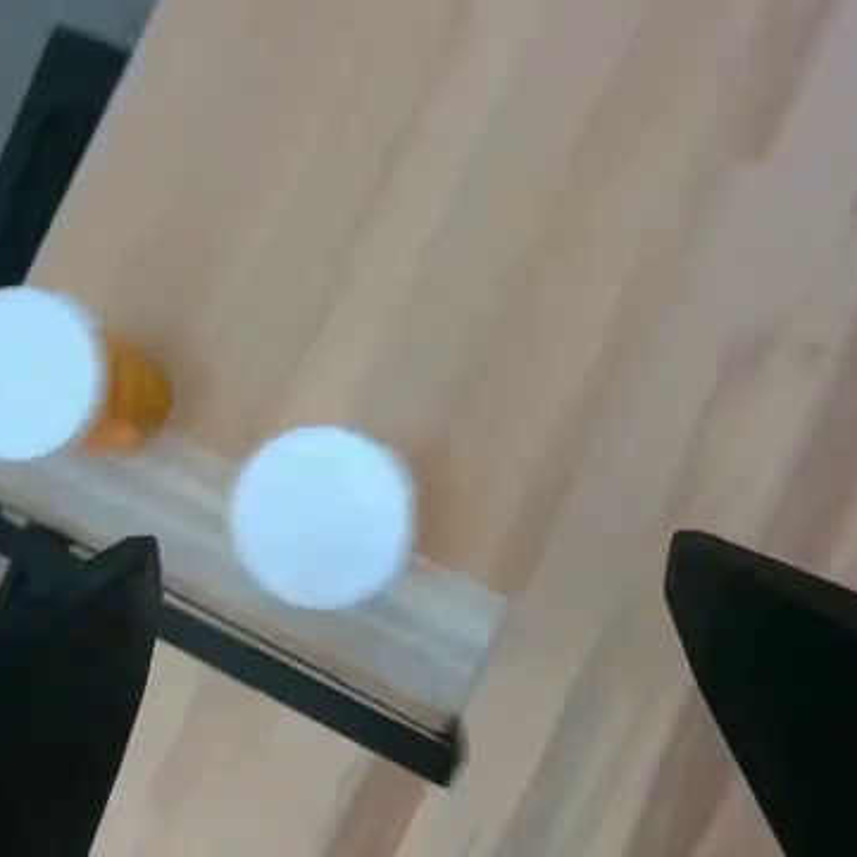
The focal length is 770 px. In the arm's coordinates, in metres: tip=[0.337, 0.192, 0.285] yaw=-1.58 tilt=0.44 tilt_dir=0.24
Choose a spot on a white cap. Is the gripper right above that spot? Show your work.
White cap: at (322, 498)
Where the gripper would land: (430, 529)
Gap right in the image ≈ -0.025 m
Gap up in the image ≈ 0.010 m
Image right, in the arm's axes = (cos(yaw), sin(yaw)) = (cos(-1.58), sin(-1.58)) = (-0.009, -1.000)
Image up, in the arm's axes = (-sin(yaw), cos(yaw)) = (1.000, -0.009)
Move = gap right × image right + gap up × image up = -0.025 × (-0.009, -1.000) + 0.010 × (1.000, -0.009) = (0.010, 0.025) m
Goal = tip + move = (0.337, 0.192) + (0.010, 0.025) = (0.347, 0.217) m
Length of the move = √(0.010² + 0.025²) = 0.027 m
Lined up (within 0.02 m)? 0.027 ≥ 0.02, so no
